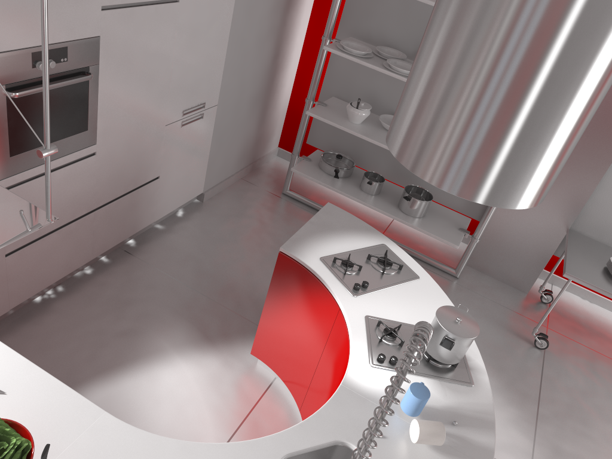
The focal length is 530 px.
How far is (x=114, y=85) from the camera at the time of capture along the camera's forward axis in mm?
2838

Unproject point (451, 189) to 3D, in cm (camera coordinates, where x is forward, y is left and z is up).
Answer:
(181, -50, 14)

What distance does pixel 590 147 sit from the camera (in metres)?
3.80

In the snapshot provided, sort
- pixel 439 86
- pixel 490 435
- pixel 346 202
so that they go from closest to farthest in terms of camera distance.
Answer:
pixel 439 86
pixel 490 435
pixel 346 202

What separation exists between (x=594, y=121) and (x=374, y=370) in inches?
107

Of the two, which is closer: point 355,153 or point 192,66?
point 192,66

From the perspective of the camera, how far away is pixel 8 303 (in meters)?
2.85

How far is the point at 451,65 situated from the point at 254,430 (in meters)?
2.05

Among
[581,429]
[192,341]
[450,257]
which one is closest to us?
[192,341]

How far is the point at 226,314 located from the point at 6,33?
6.46 feet

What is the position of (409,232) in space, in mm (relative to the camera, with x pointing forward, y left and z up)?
(4834, -946, -25)

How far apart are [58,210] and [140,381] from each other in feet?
3.38

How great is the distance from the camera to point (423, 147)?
1820 mm

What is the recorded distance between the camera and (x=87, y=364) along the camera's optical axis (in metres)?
2.84

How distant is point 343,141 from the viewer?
4.71m

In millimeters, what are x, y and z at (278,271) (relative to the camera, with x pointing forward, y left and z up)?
(2705, 139, -215)

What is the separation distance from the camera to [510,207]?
6.00 ft

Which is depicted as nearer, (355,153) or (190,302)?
(190,302)

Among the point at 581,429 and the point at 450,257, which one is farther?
the point at 450,257

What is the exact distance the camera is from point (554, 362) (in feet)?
12.6

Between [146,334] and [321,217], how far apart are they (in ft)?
4.06

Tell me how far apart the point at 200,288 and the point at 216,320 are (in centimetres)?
30

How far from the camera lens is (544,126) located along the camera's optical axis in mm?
1653
